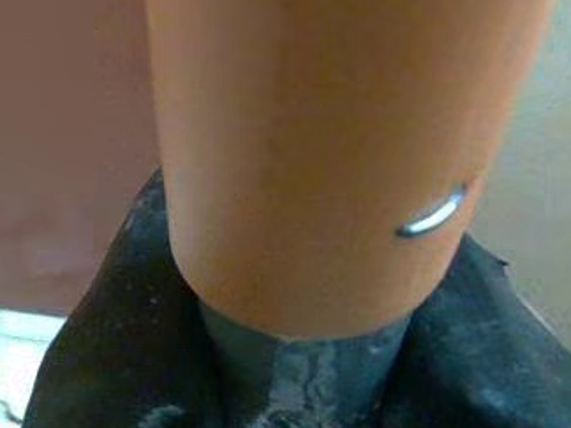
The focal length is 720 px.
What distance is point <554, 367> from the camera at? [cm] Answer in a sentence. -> Point <554, 367> sits 6.7 centimeters from the camera.
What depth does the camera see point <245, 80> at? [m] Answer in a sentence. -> In camera coordinates, point <245, 80> has a depth of 0.054 meters.
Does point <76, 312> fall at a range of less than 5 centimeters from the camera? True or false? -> False
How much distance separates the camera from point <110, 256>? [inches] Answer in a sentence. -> Point <110, 256> sits 2.8 inches from the camera.
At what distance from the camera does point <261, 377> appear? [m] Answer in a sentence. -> The estimated depth of point <261, 377> from the camera is 0.069 meters.
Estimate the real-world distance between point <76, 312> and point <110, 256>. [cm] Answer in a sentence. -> Point <76, 312> and point <110, 256> are 0.7 centimeters apart.
